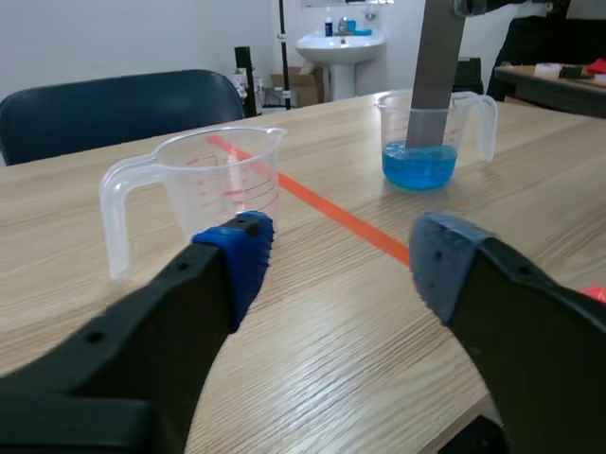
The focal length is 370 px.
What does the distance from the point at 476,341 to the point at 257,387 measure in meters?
0.13

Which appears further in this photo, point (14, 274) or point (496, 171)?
point (496, 171)

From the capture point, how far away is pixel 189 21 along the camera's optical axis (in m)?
2.11

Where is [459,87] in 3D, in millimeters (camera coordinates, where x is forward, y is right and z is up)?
(2378, 986, 943)

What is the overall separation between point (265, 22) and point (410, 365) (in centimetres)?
262.6

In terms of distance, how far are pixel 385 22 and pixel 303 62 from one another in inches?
24.69

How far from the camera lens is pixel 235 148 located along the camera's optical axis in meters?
0.31

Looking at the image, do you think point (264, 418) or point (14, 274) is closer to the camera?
point (264, 418)

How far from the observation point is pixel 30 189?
1.446 feet

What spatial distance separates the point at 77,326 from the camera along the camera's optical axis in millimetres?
238

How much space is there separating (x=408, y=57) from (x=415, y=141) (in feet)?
7.83

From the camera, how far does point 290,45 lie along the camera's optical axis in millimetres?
2634

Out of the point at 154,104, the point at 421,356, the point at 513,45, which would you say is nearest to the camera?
the point at 421,356

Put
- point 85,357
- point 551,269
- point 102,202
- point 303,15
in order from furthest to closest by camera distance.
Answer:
point 303,15 > point 551,269 > point 102,202 > point 85,357

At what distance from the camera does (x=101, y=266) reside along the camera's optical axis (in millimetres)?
298

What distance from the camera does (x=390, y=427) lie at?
0.17 meters

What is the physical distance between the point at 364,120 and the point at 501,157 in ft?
0.83

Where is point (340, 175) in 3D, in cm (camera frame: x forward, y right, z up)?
(44.1, 4.0, 6.9)

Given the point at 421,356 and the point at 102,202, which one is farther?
the point at 102,202

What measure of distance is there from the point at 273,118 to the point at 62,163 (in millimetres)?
348

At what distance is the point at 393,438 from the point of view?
0.17 meters

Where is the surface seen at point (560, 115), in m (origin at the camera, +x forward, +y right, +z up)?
(0.640, 0.441, 0.205)

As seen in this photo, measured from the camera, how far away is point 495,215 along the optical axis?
0.35 metres
